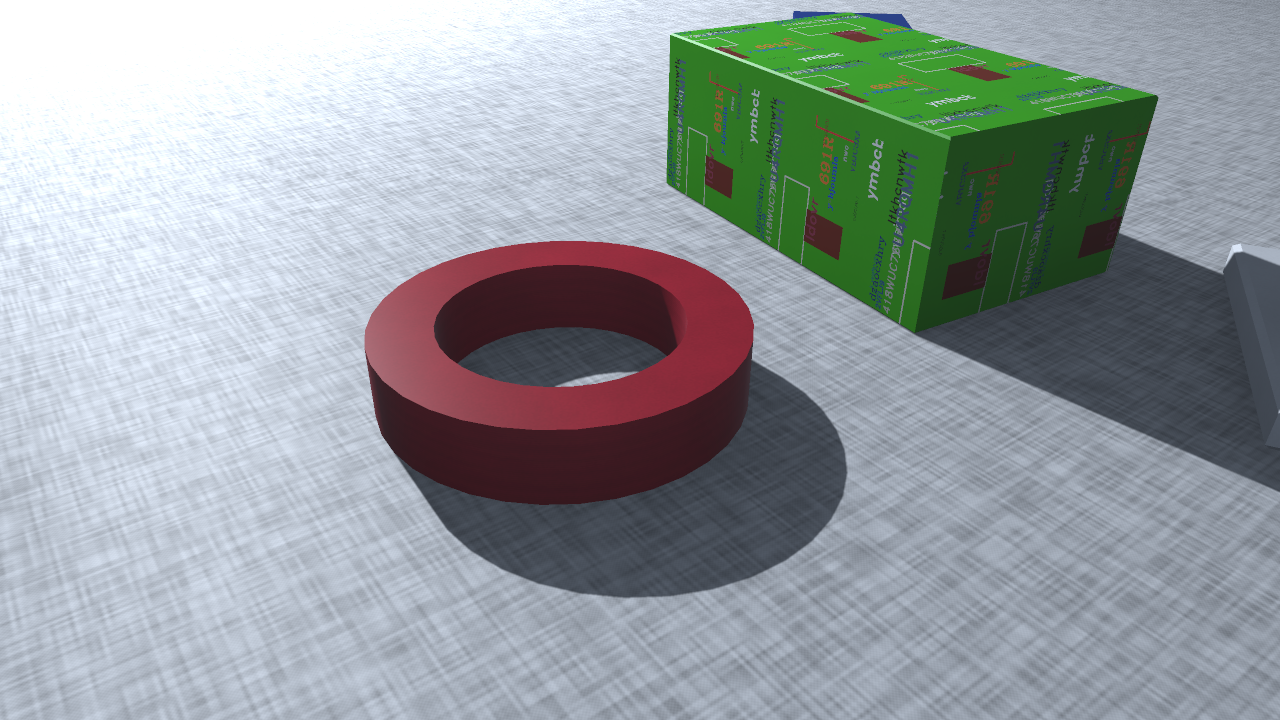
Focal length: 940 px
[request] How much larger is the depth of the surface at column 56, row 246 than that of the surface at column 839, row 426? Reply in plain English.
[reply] Depth difference is 103 mm.
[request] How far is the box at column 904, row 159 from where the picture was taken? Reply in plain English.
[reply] I'd estimate 310 mm.
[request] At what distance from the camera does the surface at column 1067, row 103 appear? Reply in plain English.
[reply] Maybe 324 mm.
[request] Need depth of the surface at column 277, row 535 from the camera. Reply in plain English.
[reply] It's roughly 236 mm from the lens.
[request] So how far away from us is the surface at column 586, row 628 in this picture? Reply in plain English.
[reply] Somewhere near 210 mm.
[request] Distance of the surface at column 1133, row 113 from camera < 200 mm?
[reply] no
